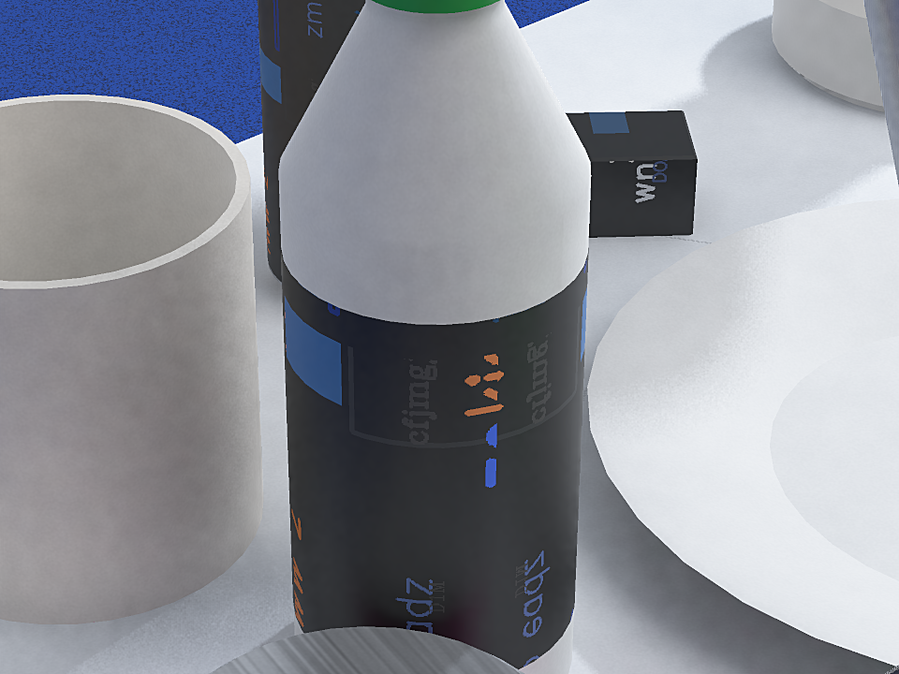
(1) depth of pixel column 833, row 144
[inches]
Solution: 30 inches
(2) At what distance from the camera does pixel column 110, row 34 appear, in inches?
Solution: 107 inches
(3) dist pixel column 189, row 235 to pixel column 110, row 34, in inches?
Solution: 84 inches
